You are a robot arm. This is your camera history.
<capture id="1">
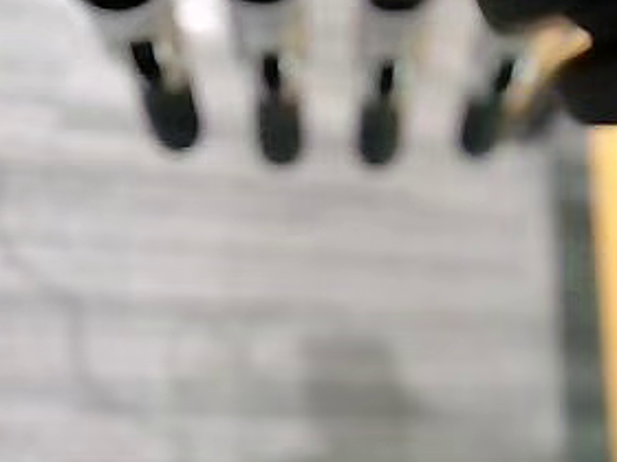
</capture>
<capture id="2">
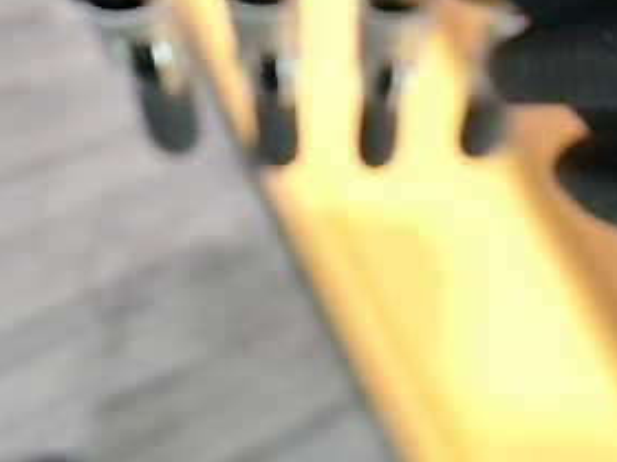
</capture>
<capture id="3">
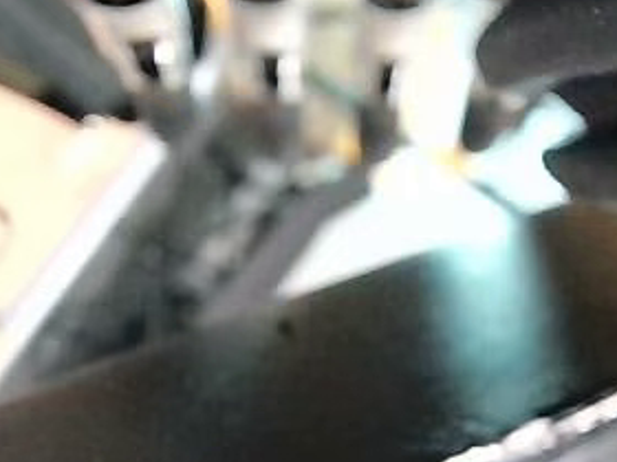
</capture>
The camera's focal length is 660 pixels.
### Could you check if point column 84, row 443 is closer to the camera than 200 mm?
Yes

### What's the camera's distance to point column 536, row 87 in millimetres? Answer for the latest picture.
75 mm

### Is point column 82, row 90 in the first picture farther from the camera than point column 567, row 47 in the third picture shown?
Yes

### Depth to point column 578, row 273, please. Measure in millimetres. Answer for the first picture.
674 mm

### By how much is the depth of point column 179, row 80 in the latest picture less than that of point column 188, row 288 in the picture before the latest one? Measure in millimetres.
428 mm

